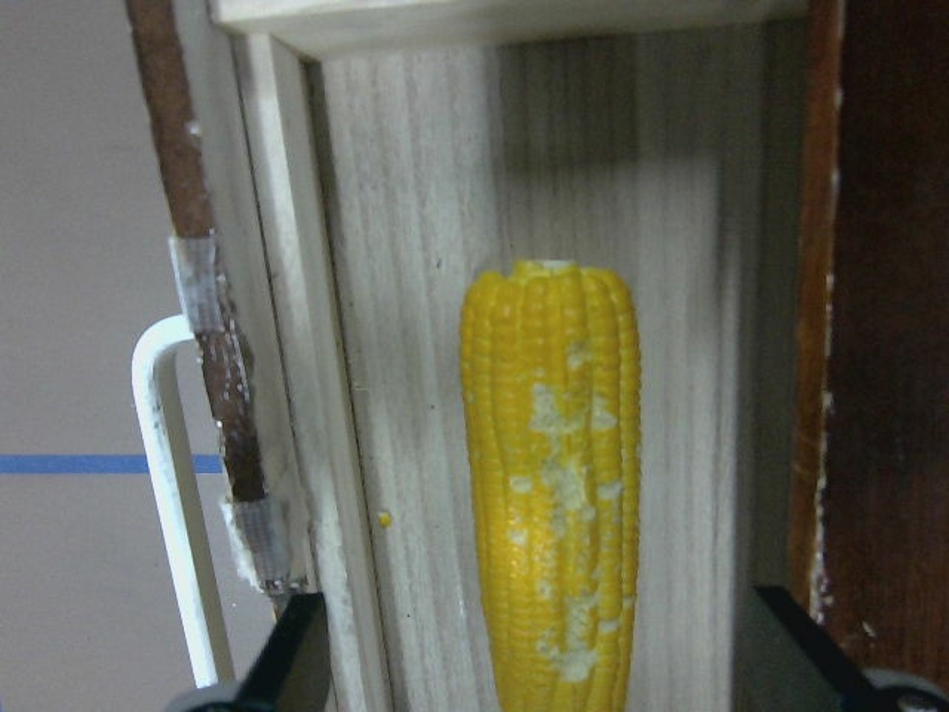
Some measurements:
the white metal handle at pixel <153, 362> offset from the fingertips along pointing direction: 3.4 cm.
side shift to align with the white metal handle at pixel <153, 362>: Left by 10.2 cm.
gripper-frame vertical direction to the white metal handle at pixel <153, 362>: Up.
